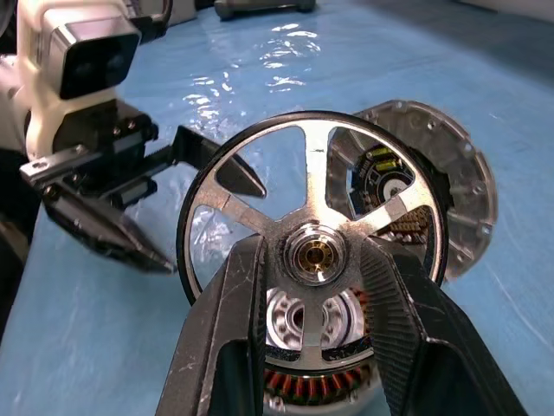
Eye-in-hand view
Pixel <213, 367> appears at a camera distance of 58 mm.
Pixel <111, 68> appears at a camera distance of 172 mm.
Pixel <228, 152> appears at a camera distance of 98 mm.
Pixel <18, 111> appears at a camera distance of 192 mm.
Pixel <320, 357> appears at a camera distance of 115 mm.
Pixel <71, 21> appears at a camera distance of 148 mm.
